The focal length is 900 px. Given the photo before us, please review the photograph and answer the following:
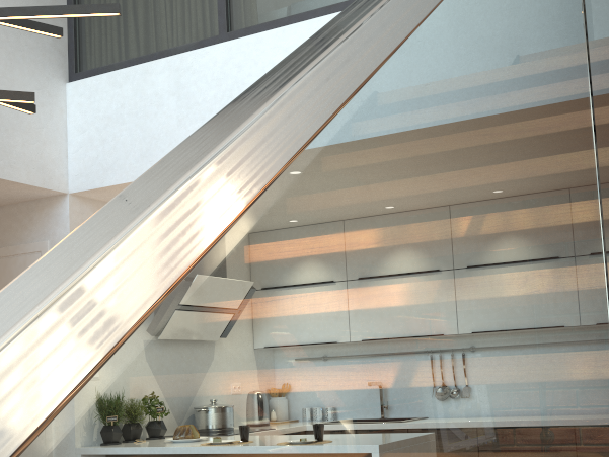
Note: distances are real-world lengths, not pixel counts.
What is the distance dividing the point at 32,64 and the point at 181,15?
947mm

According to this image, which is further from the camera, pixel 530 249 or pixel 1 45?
pixel 1 45

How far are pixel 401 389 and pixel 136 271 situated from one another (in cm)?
21

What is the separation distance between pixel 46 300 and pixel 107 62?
5.60m

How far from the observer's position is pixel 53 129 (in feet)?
18.1

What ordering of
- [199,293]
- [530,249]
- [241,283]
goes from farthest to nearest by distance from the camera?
[530,249] → [241,283] → [199,293]

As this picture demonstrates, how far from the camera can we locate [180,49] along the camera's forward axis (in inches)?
209

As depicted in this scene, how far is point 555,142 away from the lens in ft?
2.60

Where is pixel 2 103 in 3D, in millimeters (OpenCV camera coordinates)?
(-883, -363, 2658)

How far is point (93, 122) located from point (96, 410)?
5.49 m

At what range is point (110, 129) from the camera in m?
5.47

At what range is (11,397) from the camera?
20 centimetres

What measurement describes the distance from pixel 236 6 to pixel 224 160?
5.05m

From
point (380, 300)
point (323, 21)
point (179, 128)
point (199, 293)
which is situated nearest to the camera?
point (199, 293)

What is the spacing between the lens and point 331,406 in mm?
358

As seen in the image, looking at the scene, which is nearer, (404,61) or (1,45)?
(404,61)

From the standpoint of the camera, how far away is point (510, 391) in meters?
0.58

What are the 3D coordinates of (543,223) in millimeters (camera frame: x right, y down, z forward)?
(191, -4, 719)

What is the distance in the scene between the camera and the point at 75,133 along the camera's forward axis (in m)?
5.60

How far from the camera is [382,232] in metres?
0.43

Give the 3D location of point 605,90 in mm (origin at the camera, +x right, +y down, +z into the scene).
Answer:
(355, -162, 1072)

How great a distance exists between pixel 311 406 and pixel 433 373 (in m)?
0.14

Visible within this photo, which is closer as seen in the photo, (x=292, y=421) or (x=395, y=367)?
(x=292, y=421)
